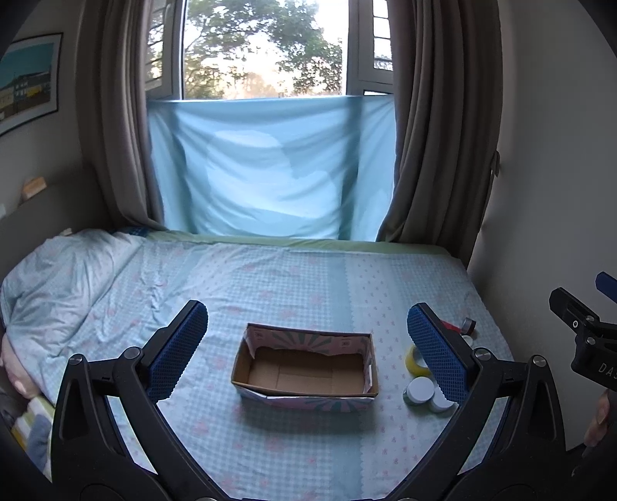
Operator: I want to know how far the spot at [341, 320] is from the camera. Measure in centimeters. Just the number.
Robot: 68.4
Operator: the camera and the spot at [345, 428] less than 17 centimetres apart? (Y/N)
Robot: N.
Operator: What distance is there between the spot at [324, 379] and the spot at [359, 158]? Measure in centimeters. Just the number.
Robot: 90.9
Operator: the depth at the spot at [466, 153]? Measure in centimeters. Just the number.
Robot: 75.8
